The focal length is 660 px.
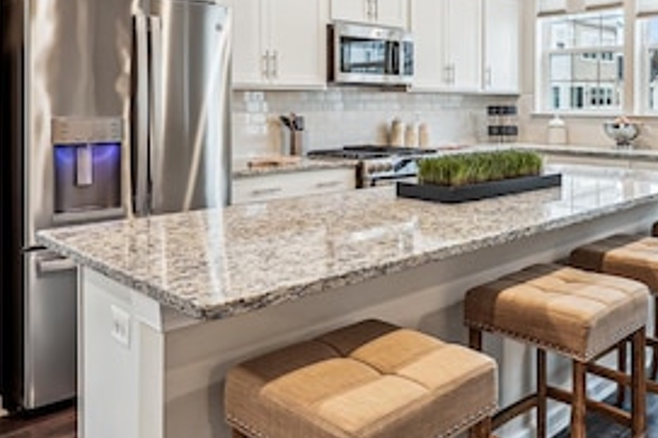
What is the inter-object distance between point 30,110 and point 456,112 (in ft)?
12.3

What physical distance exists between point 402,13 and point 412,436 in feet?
13.2

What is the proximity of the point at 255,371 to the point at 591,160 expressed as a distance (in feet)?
13.5

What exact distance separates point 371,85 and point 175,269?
134 inches

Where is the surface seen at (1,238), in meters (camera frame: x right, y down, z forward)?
(-1.32, 0.04, 3.15)

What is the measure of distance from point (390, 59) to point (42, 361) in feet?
9.24

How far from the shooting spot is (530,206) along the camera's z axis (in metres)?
2.14

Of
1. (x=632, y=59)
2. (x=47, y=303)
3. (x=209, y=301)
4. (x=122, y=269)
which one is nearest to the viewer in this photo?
(x=209, y=301)

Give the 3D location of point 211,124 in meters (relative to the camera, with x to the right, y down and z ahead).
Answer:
(-0.54, -0.48, 3.37)

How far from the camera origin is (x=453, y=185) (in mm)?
2247

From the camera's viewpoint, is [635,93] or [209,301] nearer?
[209,301]

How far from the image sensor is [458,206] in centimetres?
219

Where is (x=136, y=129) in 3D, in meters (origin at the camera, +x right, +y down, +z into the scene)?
(-0.82, -0.42, 3.14)

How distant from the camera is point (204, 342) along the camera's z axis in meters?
1.67

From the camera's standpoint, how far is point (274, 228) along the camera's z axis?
1969 millimetres

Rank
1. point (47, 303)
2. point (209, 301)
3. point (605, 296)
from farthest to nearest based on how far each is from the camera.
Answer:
1. point (47, 303)
2. point (605, 296)
3. point (209, 301)

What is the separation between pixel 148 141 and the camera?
318cm

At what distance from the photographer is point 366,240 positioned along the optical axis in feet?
5.70

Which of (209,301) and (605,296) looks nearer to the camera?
(209,301)

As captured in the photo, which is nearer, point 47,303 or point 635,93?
point 47,303

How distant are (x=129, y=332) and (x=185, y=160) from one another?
1640mm

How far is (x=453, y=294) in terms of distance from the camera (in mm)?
2147

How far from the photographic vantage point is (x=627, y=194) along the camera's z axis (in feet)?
7.85
